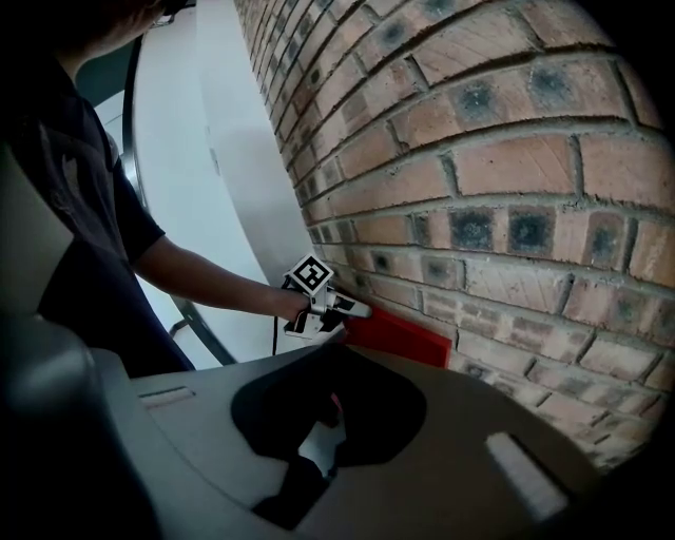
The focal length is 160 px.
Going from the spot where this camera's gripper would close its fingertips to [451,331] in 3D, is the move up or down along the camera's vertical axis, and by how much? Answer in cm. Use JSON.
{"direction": "down", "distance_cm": 5.2}

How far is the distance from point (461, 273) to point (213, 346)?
0.828 m

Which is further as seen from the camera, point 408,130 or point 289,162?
point 289,162

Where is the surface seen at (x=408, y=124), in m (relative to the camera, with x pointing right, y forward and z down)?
(0.080, 0.136, -0.157)

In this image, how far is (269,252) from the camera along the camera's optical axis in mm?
460

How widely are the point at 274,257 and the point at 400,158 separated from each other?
0.417 m

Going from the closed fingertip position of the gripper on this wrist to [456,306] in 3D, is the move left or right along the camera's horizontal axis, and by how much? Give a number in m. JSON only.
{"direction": "right", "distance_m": 0.174}

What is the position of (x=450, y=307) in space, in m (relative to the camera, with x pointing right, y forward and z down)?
(0.164, 0.199, 0.061)

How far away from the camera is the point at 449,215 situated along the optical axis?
15.3cm

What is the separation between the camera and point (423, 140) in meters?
0.134

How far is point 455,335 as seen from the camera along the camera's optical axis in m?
0.209

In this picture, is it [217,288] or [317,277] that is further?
[317,277]

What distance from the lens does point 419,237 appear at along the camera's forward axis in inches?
7.87

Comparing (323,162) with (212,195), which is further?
(212,195)

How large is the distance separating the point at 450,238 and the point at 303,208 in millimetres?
395

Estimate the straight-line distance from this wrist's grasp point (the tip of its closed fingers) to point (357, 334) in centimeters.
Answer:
46.4

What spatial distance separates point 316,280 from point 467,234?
0.812ft

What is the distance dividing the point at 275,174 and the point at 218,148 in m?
0.191

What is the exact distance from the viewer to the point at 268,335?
2.081ft

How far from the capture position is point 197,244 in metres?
0.470

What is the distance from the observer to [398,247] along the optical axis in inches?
9.34

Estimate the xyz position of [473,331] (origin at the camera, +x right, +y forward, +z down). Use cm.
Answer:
(19.5, 17.9, 9.5)

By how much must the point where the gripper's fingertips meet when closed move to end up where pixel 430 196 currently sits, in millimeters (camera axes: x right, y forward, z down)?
(115, 55, -133)

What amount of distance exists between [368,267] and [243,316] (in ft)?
1.803

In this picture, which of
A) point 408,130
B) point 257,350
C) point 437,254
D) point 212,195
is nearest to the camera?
point 408,130

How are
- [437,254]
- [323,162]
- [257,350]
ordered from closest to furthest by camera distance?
1. [437,254]
2. [323,162]
3. [257,350]

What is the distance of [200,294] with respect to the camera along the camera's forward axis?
218 millimetres
